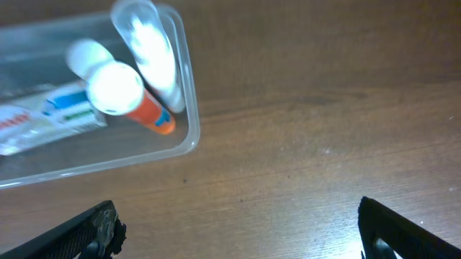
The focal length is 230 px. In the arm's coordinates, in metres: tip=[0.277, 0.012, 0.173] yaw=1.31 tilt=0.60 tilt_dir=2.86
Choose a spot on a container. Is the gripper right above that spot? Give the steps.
Container: at (122, 144)
Spot straight below the gripper: (226, 184)
Error right in the picture ~ -0.128 m
Error up in the picture ~ 0.046 m
Picture right, in the arm's axes = (cos(yaw), sin(yaw)) = (cos(1.31), sin(1.31)) = (0.258, 0.966)
Picture up, in the arm's axes = (-sin(yaw), cos(yaw)) = (-0.966, 0.258)
Move = error right * picture right + error up * picture up = -0.128 * (0.258, 0.966) + 0.046 * (-0.966, 0.258) = (-0.077, -0.112) m
Goal = tip + move = (0.277, 0.012) + (-0.077, -0.112) = (0.200, -0.100) m
Distance to move = sqrt((-0.077)**2 + (-0.112)**2) = 0.136 m
Lined up (within 0.02 m)? 0.136 >= 0.02, so no
